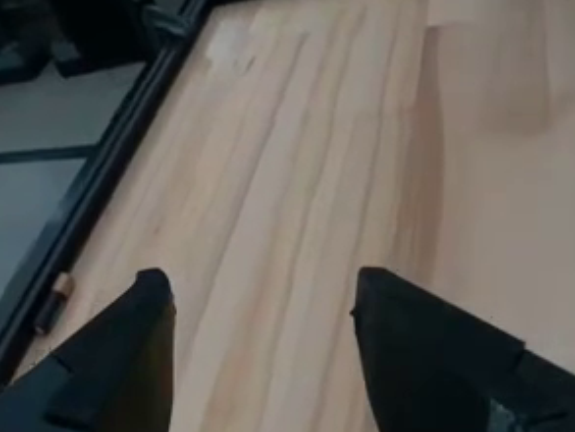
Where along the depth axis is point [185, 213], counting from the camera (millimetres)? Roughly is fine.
497 millimeters
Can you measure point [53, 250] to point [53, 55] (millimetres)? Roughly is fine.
2388 millimeters
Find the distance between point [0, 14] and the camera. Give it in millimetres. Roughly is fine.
2560 millimeters
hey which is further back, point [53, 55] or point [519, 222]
Point [53, 55]
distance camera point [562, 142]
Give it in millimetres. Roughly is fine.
438 millimeters
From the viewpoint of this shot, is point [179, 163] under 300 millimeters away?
No
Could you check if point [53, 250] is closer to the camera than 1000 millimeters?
Yes
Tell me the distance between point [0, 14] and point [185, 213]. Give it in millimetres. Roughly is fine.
2516 millimeters
